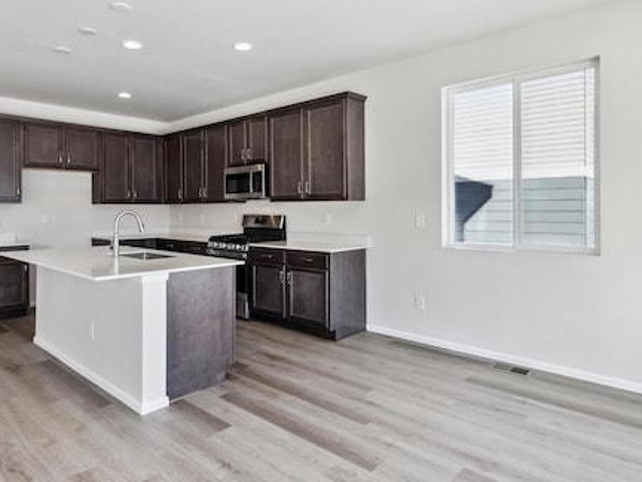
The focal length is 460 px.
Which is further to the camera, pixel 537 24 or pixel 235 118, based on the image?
pixel 235 118

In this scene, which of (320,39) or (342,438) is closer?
(342,438)

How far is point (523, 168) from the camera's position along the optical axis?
12.3 ft

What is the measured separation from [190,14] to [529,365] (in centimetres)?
359

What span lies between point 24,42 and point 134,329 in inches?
98.7

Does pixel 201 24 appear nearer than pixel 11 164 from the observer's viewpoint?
Yes

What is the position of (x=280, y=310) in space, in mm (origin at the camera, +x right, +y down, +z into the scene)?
(-427, 690, 4621)

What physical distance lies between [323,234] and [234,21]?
2429 mm

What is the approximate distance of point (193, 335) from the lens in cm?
304

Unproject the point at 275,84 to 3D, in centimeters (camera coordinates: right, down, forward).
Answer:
(-50, -172, 486)

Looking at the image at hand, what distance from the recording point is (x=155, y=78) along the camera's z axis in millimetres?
4448

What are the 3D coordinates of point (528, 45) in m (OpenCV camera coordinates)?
(1.55, -1.48, 3.53)

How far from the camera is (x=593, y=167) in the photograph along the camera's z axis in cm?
341

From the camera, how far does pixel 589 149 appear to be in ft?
11.3

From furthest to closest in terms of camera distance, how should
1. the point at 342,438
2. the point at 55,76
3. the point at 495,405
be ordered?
the point at 55,76 > the point at 495,405 > the point at 342,438

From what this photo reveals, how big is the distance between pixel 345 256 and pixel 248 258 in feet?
3.72

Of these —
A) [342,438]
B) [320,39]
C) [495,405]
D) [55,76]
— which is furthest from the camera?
[55,76]

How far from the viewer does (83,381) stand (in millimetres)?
3151

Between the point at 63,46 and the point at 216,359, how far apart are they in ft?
9.21

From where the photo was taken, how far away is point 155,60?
3.91m

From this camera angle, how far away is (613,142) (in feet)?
10.7

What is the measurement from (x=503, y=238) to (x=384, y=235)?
1.05m

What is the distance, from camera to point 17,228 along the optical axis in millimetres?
5222
